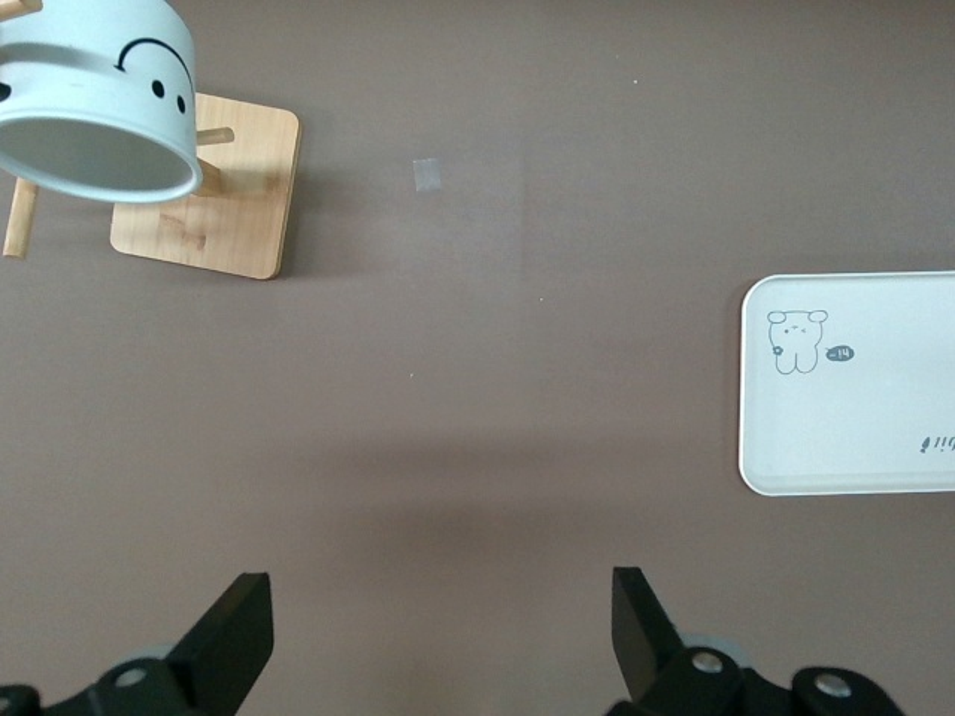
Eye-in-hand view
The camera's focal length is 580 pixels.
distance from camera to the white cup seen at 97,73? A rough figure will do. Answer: The depth is 0.27 m.
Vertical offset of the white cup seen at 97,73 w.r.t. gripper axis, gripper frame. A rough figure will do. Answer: Jog 0.19 m up.
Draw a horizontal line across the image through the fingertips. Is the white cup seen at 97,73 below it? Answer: No.
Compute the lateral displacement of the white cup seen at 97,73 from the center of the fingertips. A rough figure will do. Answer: Just about 0.17 m left.
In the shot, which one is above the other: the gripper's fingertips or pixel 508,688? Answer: In the shot, the gripper's fingertips are above pixel 508,688.
